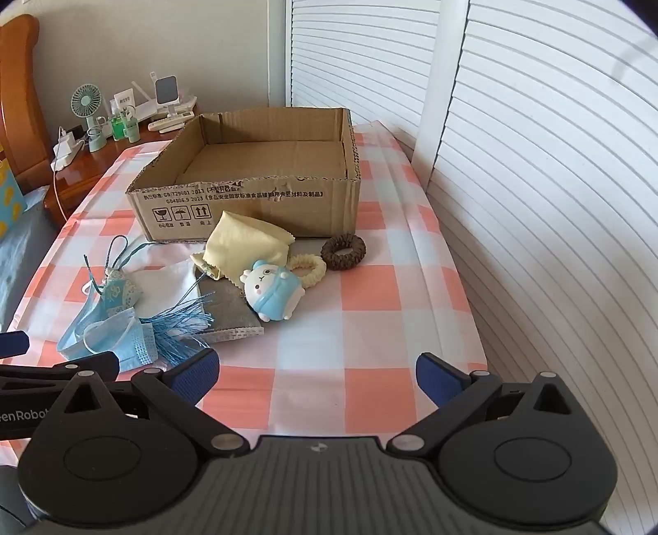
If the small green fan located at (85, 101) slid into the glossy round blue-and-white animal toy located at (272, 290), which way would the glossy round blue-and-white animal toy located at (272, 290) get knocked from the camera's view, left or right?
Right.
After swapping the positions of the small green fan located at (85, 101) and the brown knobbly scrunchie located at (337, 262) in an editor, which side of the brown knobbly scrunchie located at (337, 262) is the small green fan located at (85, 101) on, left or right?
Right.
